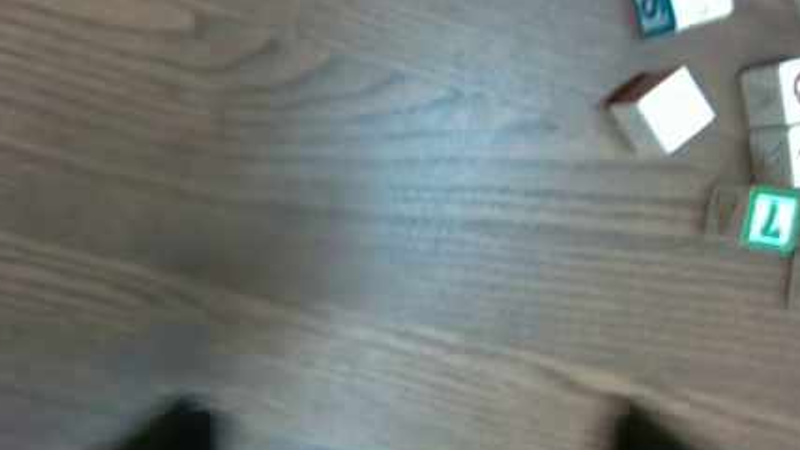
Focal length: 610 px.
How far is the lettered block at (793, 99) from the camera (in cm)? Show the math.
Physical size ≈ 3.2 cm
Endpoints: (785, 60), (798, 123)
Apparent size = √((798 - 785)² + (123 - 60)²) = 64 px
Distance from the camera = focal length · physical size / apparent size = 610 · 3.2 / 64 = 30.5 cm
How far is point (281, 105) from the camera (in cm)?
29.4
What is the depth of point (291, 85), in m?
0.294
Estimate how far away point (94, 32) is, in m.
0.279
